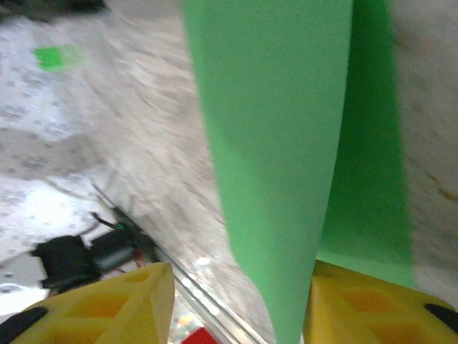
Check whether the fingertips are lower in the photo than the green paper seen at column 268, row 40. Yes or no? yes
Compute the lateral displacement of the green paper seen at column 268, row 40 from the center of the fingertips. 1.3 cm right
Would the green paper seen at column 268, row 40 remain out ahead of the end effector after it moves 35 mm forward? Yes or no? yes
